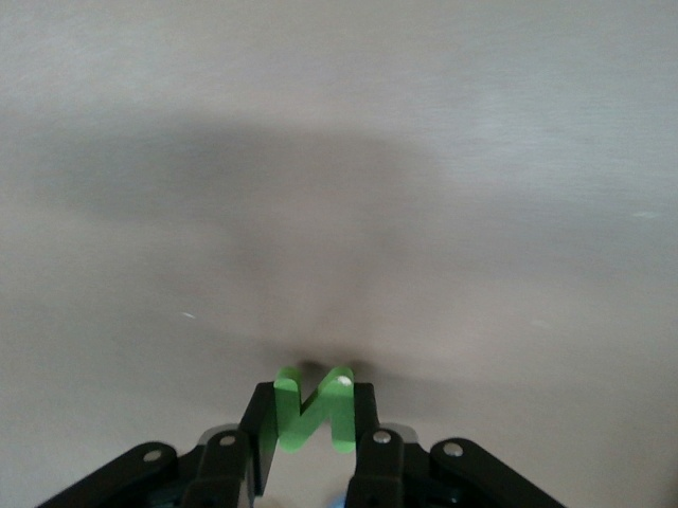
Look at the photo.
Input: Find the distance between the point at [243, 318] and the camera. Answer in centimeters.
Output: 16.2cm.
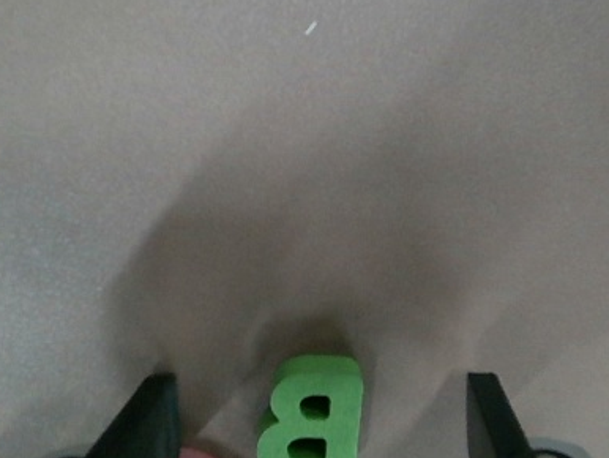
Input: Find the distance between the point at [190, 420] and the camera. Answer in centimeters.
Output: 16.2cm.
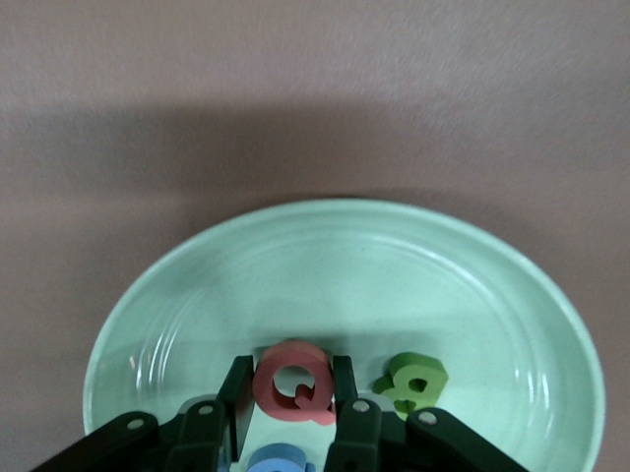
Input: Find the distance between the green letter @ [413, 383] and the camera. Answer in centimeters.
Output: 16.0cm.
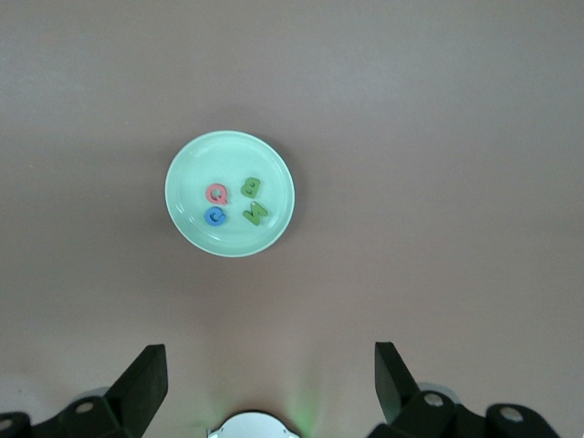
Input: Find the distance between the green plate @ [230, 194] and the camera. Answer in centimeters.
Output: 56.5cm.
